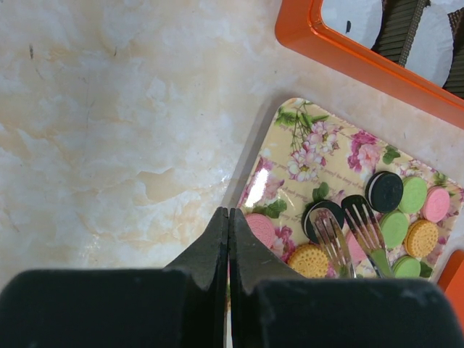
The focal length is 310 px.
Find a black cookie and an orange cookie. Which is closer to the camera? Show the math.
Black cookie: pixel (385, 185), depth ≈ 34.0 cm
Orange cookie: pixel (421, 238), depth ≈ 38.0 cm
Compare the depths: 34.0 < 38.0
Closer: black cookie
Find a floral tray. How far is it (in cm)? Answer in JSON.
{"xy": [320, 156], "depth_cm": 31.7}
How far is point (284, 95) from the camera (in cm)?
29.4
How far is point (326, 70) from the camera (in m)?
0.304
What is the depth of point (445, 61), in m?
0.336
